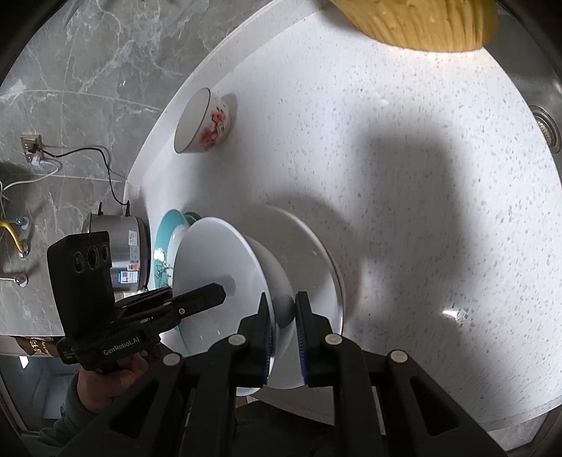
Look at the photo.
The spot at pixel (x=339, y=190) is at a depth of 19.6 cm.
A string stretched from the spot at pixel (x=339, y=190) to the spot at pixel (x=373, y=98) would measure 10.7 cm.
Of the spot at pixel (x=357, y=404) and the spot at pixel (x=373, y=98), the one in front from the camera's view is the spot at pixel (x=357, y=404).
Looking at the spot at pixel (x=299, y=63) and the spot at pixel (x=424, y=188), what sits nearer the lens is the spot at pixel (x=424, y=188).
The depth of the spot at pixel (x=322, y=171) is 20.8 cm.
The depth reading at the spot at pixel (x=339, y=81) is 19.2 cm.
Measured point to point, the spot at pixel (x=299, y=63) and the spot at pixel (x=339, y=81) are 8.8 cm apart.
